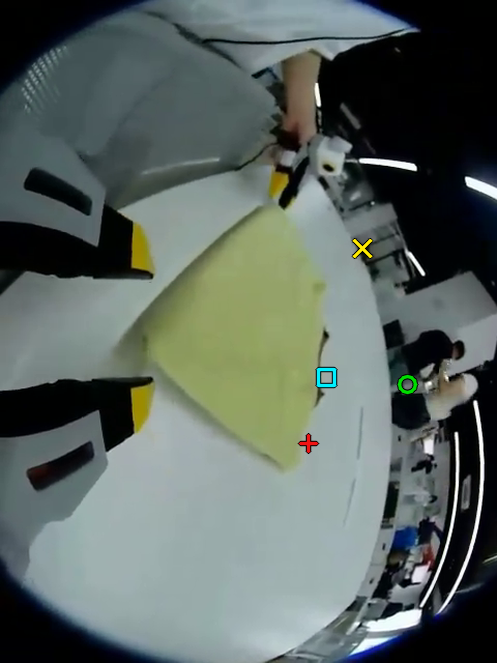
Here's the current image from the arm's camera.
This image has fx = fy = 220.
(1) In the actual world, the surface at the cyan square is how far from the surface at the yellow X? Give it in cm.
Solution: 569.7
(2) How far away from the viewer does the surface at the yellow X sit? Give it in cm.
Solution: 480.7
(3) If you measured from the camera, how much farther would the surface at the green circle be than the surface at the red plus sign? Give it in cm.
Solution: 180.6
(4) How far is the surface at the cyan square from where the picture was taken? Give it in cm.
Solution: 33.8
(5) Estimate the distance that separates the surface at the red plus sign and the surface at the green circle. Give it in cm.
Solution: 262.8
